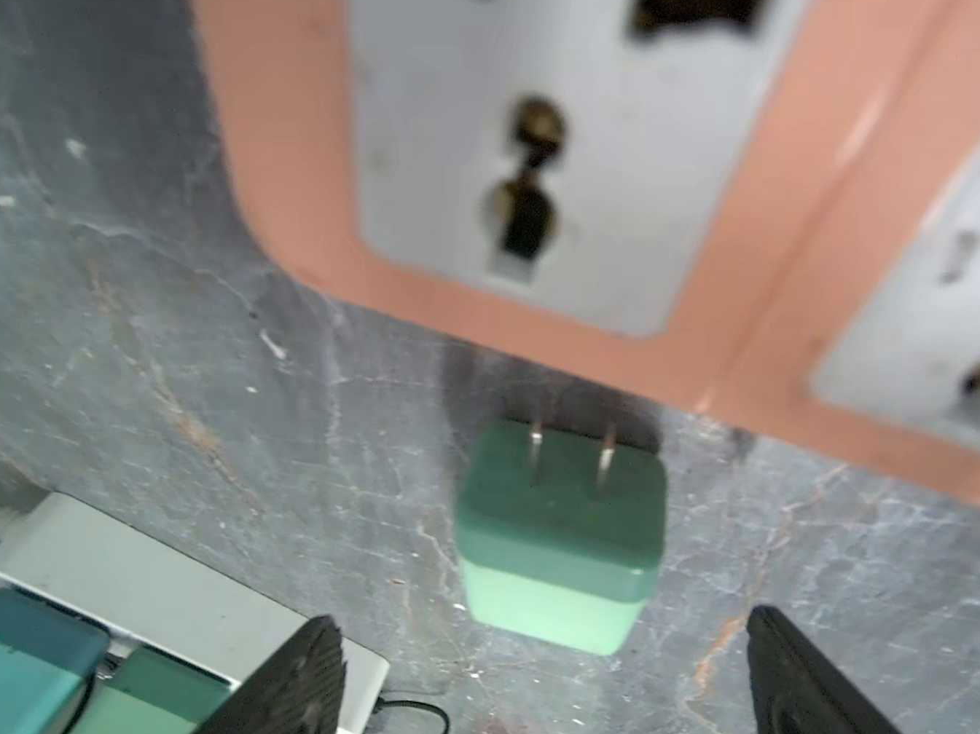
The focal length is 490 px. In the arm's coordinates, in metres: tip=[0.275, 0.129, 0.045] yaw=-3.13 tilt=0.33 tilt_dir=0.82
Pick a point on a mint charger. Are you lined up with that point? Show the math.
Mint charger: at (561, 539)
Where the gripper would land: (554, 606)
Offset right in the picture ≈ 0.000 m
Offset up in the picture ≈ 0.019 m
Picture right, in the arm's axes = (cos(yaw), sin(yaw)) = (cos(-3.13), sin(-3.13)) = (-1.000, -0.012)
Picture up, in the arm's axes = (-sin(yaw), cos(yaw)) = (0.012, -1.000)
Move = offset right × picture right + offset up × picture up = 0.000 × (-1.000, -0.012) + 0.019 × (0.012, -1.000) = (0.000, -0.019) m
Goal = tip + move = (0.275, 0.129) + (0.000, -0.019) = (0.275, 0.110) m
Distance to move = √(0.000² + (-0.019)²) = 0.019 m
Lined up (within 0.02 m)? 0.019 < 0.02, so yes
